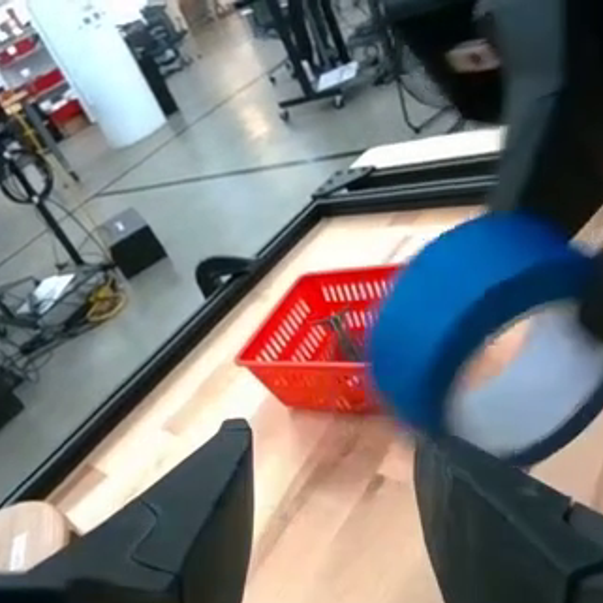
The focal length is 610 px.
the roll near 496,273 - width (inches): 2.0
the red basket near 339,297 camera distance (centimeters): 49.0
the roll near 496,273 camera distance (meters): 0.120
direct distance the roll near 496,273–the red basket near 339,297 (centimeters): 37.1
